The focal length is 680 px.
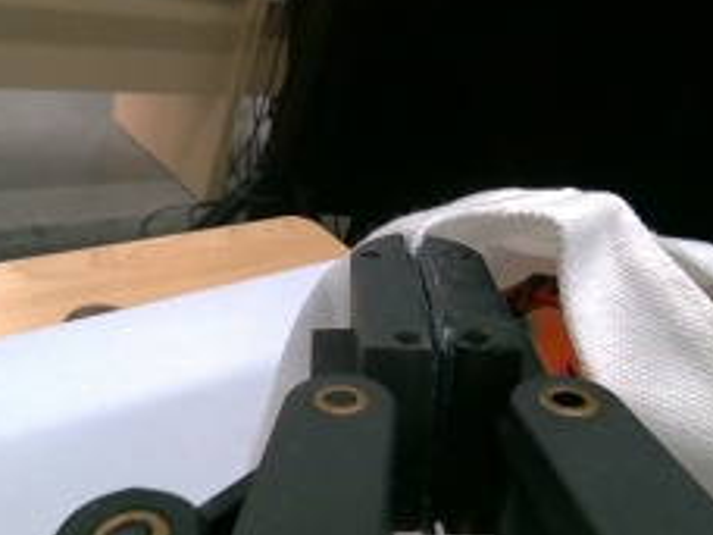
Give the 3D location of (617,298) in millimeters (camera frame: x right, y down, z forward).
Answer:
(42, 5, 109)

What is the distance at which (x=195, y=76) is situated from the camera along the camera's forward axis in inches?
69.67

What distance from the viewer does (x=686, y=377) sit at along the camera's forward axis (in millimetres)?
97

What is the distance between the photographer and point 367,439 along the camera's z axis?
6.8 cm

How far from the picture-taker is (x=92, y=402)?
13.52 inches

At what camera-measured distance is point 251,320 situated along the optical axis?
438 mm

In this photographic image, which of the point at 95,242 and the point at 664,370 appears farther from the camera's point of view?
the point at 95,242

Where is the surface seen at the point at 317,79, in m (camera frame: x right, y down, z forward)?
(-0.082, -0.388, 1.413)

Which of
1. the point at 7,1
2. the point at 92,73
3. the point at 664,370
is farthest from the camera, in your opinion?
the point at 92,73

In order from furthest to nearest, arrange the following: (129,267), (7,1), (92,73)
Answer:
(92,73)
(7,1)
(129,267)

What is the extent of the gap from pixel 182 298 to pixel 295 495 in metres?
0.393

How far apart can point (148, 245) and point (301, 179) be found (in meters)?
1.052

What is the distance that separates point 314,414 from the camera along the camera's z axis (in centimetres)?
7.2

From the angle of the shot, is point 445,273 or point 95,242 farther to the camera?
point 95,242

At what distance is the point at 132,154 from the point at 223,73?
48.2 centimetres

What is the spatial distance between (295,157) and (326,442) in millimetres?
1494

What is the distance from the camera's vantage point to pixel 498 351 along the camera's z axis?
0.083m

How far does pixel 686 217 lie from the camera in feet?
3.348

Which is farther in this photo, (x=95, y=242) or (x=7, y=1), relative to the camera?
(x=95, y=242)

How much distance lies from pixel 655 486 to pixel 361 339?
0.038 m

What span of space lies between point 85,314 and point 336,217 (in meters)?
1.177

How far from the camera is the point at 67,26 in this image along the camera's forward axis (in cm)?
145.0

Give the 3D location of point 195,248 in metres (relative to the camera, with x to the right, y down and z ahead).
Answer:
(-0.127, -0.015, 0.535)
